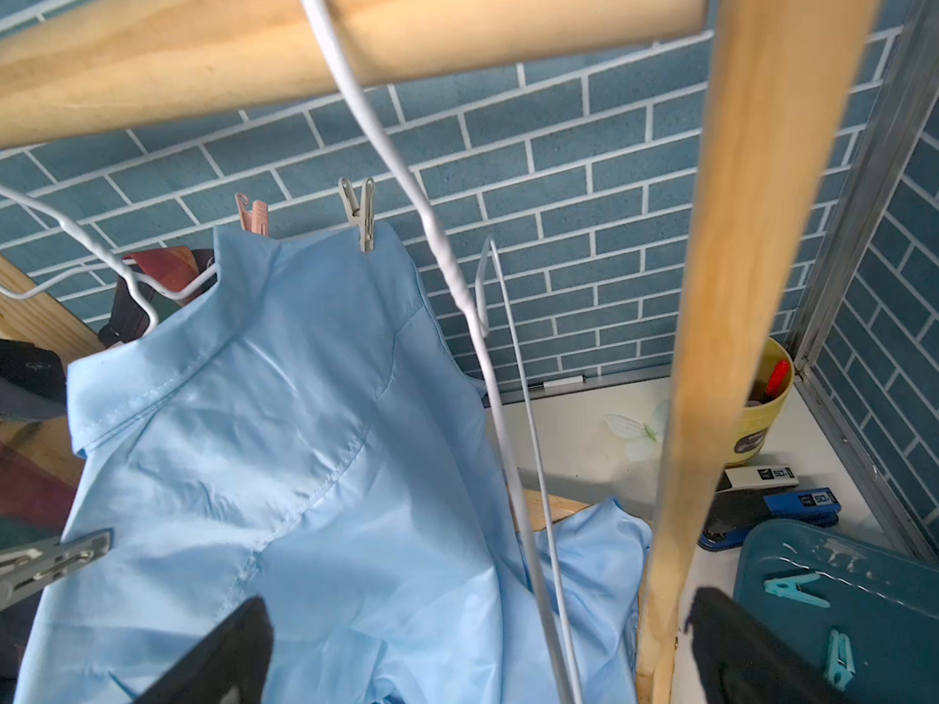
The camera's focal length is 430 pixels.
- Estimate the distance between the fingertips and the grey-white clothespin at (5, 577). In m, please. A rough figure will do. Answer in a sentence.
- The grey-white clothespin at (5, 577) is located 0.22 metres from the end effector's fingertips.
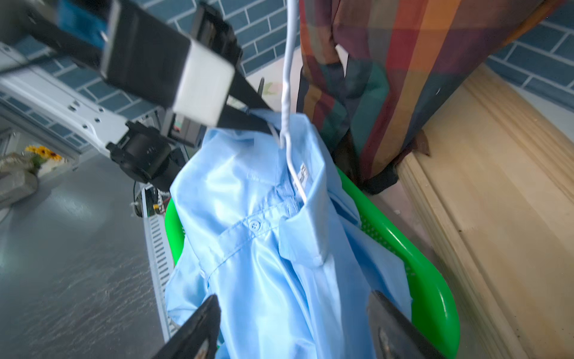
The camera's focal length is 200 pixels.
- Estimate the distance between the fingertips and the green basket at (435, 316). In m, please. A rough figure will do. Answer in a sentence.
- The green basket at (435, 316) is located 0.21 metres from the end effector's fingertips.
